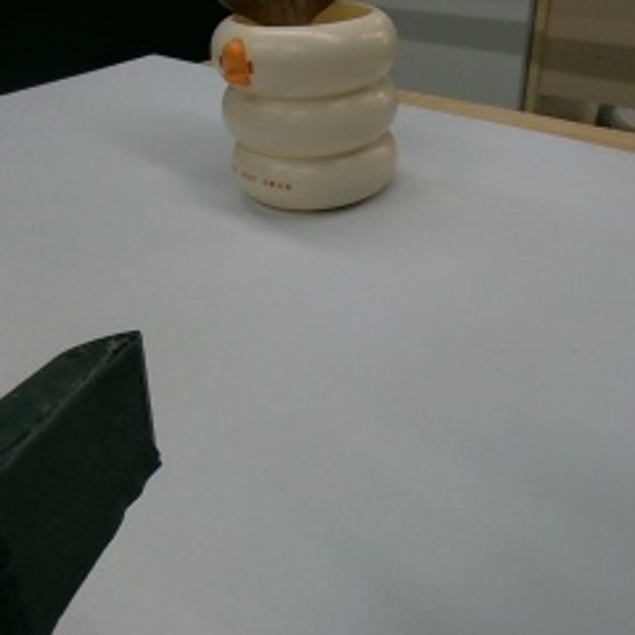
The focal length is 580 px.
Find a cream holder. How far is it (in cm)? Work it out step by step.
Location: (310, 101)
Endpoints: (226, 119), (396, 97)
Size in the image = √((396 − 226)² + (119 − 97)²) = 171 px
Physical size ≈ 9.6 cm
Depth = focal length × physical size ÷ size in the image = 580 × 9.6 ÷ 171 = 32.6 cm
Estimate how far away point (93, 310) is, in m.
0.268
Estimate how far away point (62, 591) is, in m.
0.069
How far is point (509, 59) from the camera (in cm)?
142.6
